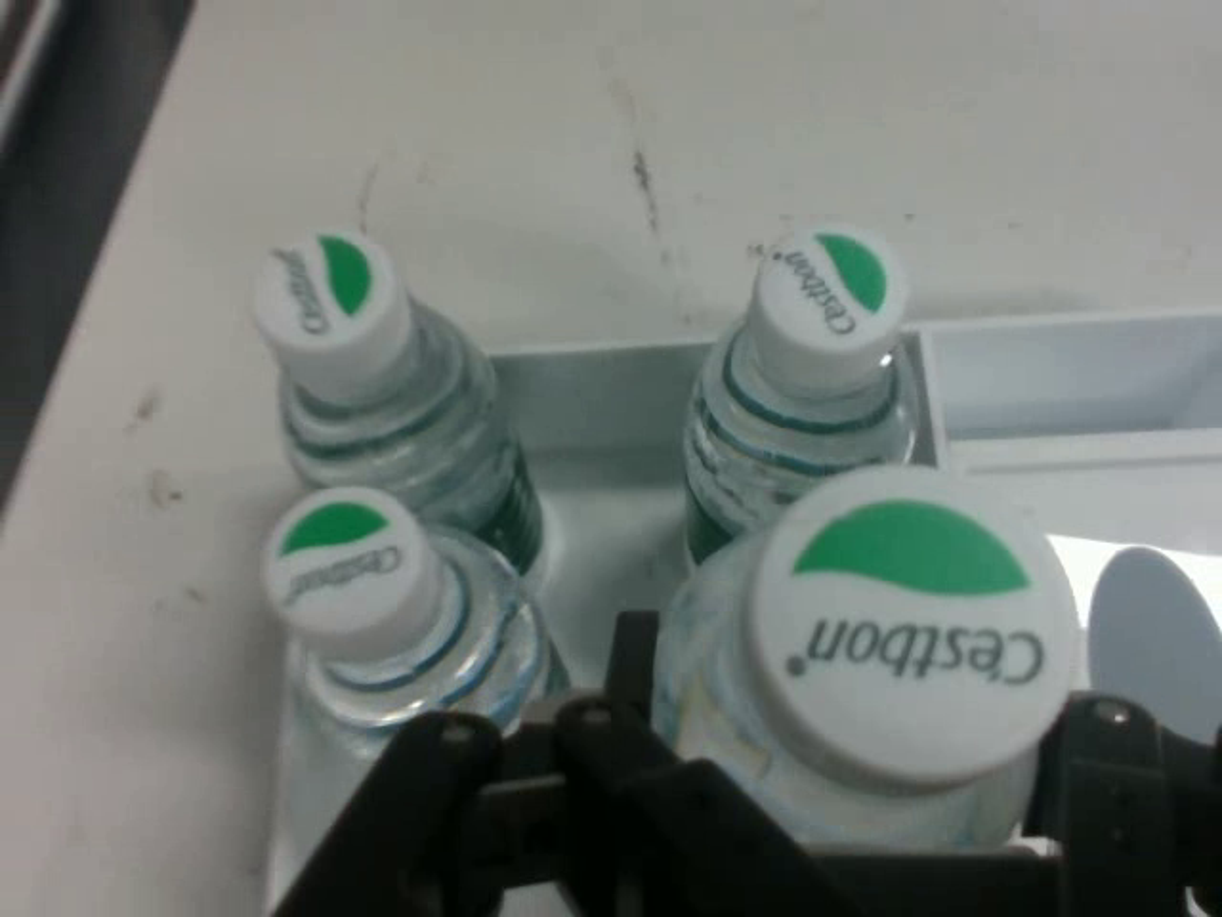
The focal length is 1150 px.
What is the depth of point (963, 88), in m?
0.503
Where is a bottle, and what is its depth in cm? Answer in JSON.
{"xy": [804, 396], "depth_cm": 26.3}
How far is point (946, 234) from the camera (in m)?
0.474
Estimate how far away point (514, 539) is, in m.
0.363
